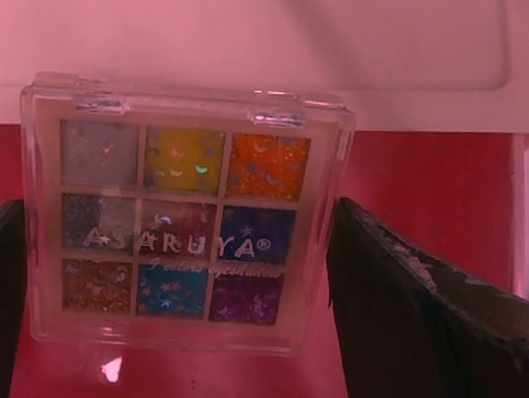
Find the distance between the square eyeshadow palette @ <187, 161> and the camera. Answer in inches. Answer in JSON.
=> {"result_in": 5.1}
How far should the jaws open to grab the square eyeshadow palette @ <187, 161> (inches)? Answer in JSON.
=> {"result_in": 2.6}
